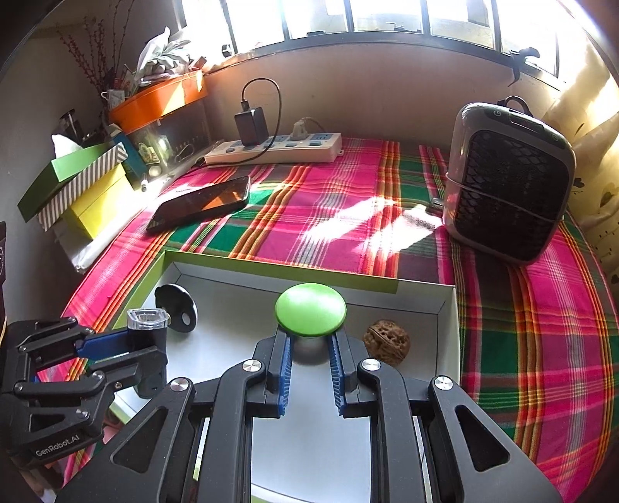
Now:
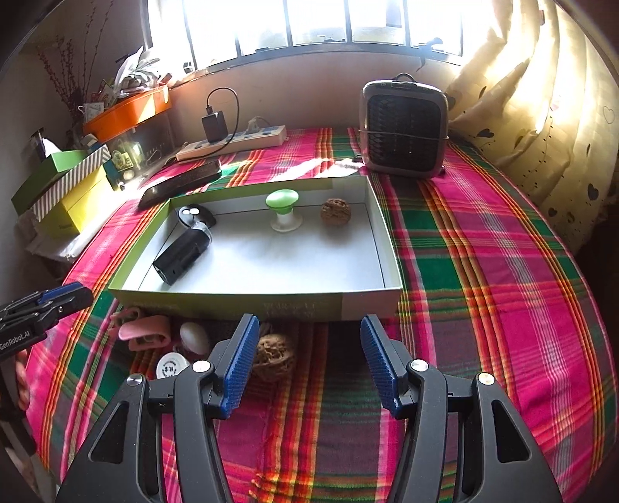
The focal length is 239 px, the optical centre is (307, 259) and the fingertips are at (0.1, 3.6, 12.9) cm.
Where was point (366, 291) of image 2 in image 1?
out of view
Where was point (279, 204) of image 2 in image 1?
[301, 327]
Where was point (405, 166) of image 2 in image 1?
[500, 248]
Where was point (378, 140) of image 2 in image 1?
[474, 202]
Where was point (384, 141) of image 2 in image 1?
[481, 205]
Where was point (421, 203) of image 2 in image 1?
[508, 317]
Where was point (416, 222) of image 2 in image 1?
[497, 360]
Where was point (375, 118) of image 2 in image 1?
[476, 167]
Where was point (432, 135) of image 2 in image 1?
[549, 214]
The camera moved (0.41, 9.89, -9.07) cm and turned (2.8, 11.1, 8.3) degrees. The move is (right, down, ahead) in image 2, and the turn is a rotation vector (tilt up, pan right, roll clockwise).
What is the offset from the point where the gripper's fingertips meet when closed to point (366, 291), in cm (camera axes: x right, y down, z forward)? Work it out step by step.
Same point in image 1: out of view, so can't triangulate
Depth by eye: about 13.4 cm
Right of the camera = (x - centre x) * depth / focal length = (366 - 307) * 13.4 / 239 = 3.3 cm
Down from the camera = (y - centre y) * depth / focal length = (291 - 259) * 13.4 / 239 = 1.8 cm
From the fingertips = (right, down, depth) - fingertips = (3.3, 1.8, 13.4) - (0.1, 3.6, 12.9) = (3.2, -1.8, 0.5) cm
Between the fingers? maybe
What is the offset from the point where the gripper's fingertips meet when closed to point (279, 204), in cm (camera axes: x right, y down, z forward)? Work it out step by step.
Same point in image 1: (301, 327)
Lens distortion: small
With the camera's turn undone = (301, 327) rotated by (-2.8, -11.1, -8.3) degrees = (265, 345)
Disparity in y = 345 - 204 = 141 px
Pixels from centre = 345 - 259 = 86 px
Depth = (focal length * move down - pixels from centre * move ahead) / disparity = (239 * 9.89 - 86 * (-9.07)) / 141 = (2363.71 - (-780.02)) / 141 = 3143.73 / 141 = 22.3 cm
Right of the camera: about -2.7 cm
Down from the camera: about -5.3 cm
From the fingertips = (right, down, depth) - fingertips = (-2.7, -5.3, 22.3) - (0.1, 3.6, 12.9) = (-2.8, -8.9, 9.4) cm
Between the fingers? no
